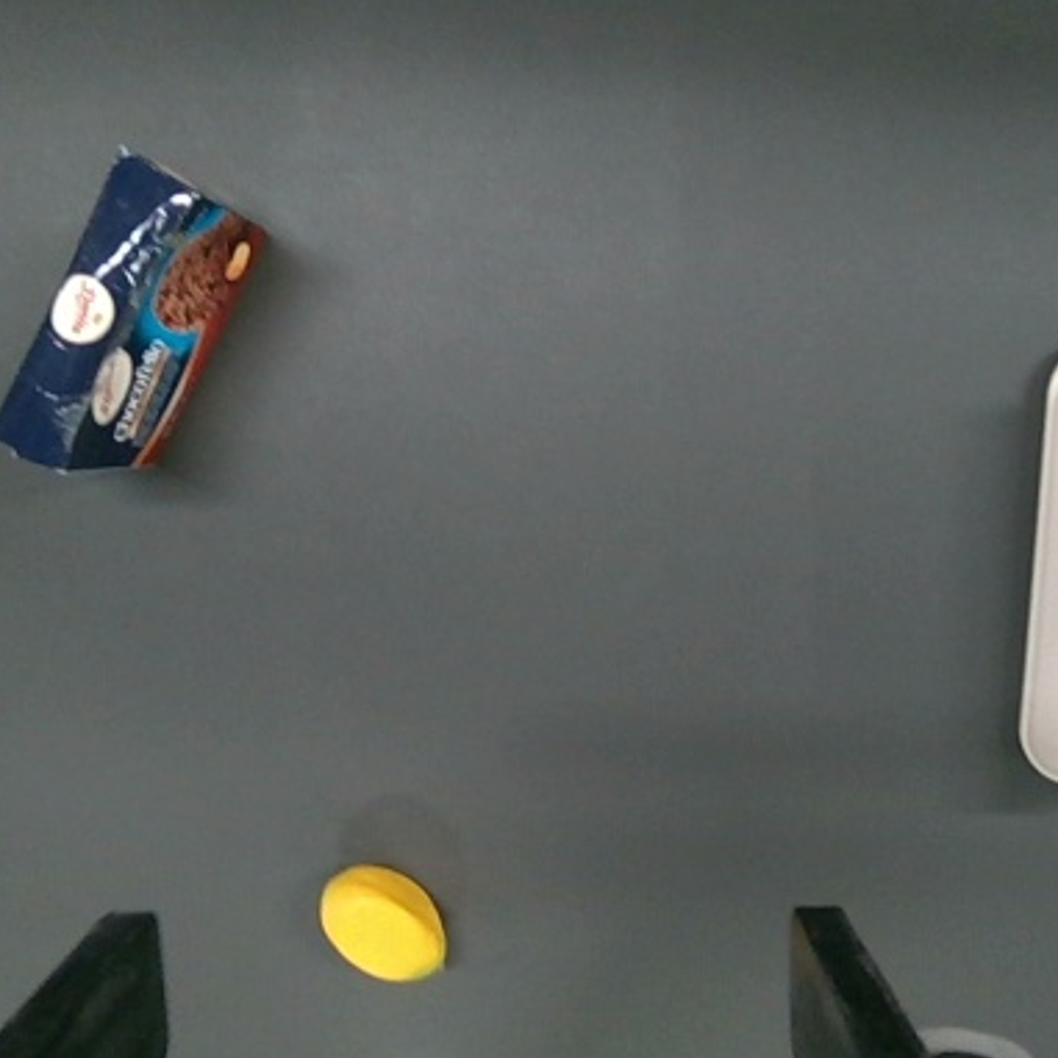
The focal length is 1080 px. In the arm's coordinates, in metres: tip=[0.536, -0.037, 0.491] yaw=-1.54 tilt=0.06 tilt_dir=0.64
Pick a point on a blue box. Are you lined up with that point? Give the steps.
Blue box: at (131, 312)
Where the gripper would land: (551, 561)
Offset right in the image ~ -0.201 m
Offset up in the image ~ 0.138 m
Image right, in the arm's axes = (cos(yaw), sin(yaw)) = (cos(-1.54), sin(-1.54)) = (0.031, -1.000)
Image up, in the arm's axes = (-sin(yaw), cos(yaw)) = (1.000, 0.031)
Move = offset right * image right + offset up * image up = -0.201 * (0.031, -1.000) + 0.138 * (1.000, 0.031) = (0.132, 0.205) m
Target = tip + move = (0.536, -0.037) + (0.132, 0.205) = (0.668, 0.168) m
Distance to move = sqrt(0.132**2 + 0.205**2) = 0.244 m
Lined up (within 0.02 m)? 0.244 >= 0.02, so no
